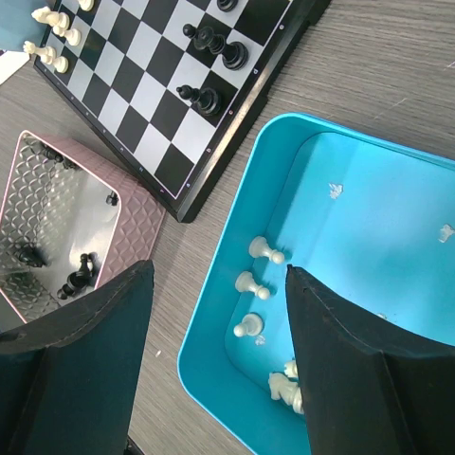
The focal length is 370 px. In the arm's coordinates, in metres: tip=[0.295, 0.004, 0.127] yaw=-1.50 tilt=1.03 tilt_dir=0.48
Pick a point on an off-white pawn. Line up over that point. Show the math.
Off-white pawn: at (258, 248)
Spot straight below the gripper: (316, 259)
Error right in the picture ≈ -0.036 m
Error up in the picture ≈ 0.007 m
Picture right, in the arm's axes = (cos(yaw), sin(yaw)) = (cos(-1.50), sin(-1.50)) = (0.071, -0.997)
Picture up, in the arm's axes = (-sin(yaw), cos(yaw)) = (0.997, 0.071)
Move = error right * picture right + error up * picture up = -0.036 * (0.071, -0.997) + 0.007 * (0.997, 0.071) = (0.004, 0.036) m
Target = tip + move = (0.295, 0.004) + (0.004, 0.036) = (0.299, 0.040) m
Length of the move = sqrt(0.004^2 + 0.036^2) = 0.036 m
Lined up before moving (within 0.02 m)? 0.036 >= 0.02, so no
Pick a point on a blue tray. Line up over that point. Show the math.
Blue tray: at (368, 242)
Spot straight below the gripper: (316, 259)
Error right in the picture ≈ 0.034 m
Error up in the picture ≈ 0.012 m
Picture right, in the arm's axes = (cos(yaw), sin(yaw)) = (cos(-1.50), sin(-1.50)) = (0.071, -0.997)
Picture up, in the arm's axes = (-sin(yaw), cos(yaw)) = (0.997, 0.071)
Move = error right * picture right + error up * picture up = 0.034 * (0.071, -0.997) + 0.012 * (0.997, 0.071) = (0.014, -0.033) m
Target = tip + move = (0.295, 0.004) + (0.014, -0.033) = (0.309, -0.029) m
Length of the move = sqrt(0.014^2 + (-0.033)^2) = 0.036 m
Lined up before moving (within 0.02 m)? 0.036 >= 0.02, so no
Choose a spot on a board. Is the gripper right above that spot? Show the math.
Board: at (134, 56)
Spot straight below the gripper: (316, 259)
Error right in the picture ≈ -0.155 m
Error up in the picture ≈ 0.170 m
Picture right, in the arm's axes = (cos(yaw), sin(yaw)) = (cos(-1.50), sin(-1.50)) = (0.071, -0.997)
Picture up, in the arm's axes = (-sin(yaw), cos(yaw)) = (0.997, 0.071)
Move = error right * picture right + error up * picture up = -0.155 * (0.071, -0.997) + 0.170 * (0.997, 0.071) = (0.158, 0.167) m
Target = tip + move = (0.295, 0.004) + (0.158, 0.167) = (0.453, 0.171) m
Length of the move = sqrt(0.158^2 + 0.167^2) = 0.230 m
Lined up (within 0.02 m)? 0.230 >= 0.02, so no
